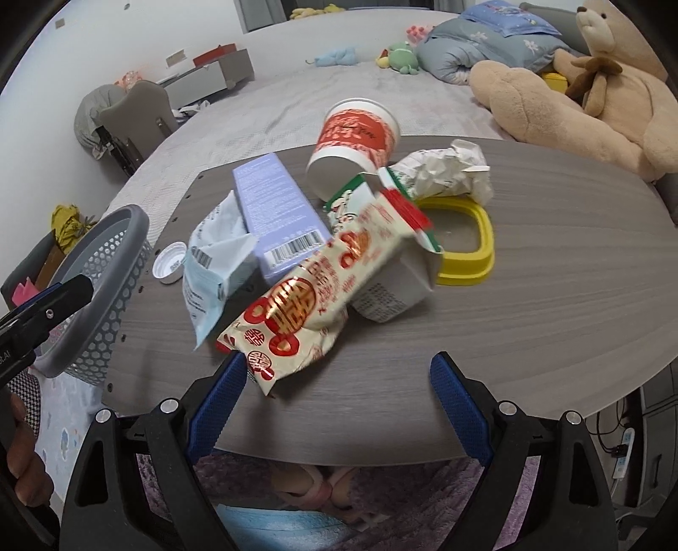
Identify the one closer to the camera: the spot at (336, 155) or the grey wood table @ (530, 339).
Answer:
The grey wood table @ (530, 339)
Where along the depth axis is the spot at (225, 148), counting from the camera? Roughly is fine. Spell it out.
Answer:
Five hundred sixty-five millimetres
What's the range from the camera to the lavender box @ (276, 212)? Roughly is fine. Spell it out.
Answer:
One hundred sixty-four millimetres
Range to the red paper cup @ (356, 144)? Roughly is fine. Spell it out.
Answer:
One hundred sixty-two millimetres
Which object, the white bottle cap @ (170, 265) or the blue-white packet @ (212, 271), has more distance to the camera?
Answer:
The white bottle cap
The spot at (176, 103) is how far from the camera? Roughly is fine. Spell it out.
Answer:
Nine hundred ninety-nine millimetres
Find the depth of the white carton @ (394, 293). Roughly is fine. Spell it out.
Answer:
One hundred twenty-four millimetres
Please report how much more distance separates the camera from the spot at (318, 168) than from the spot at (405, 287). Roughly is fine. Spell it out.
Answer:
Forty-nine millimetres
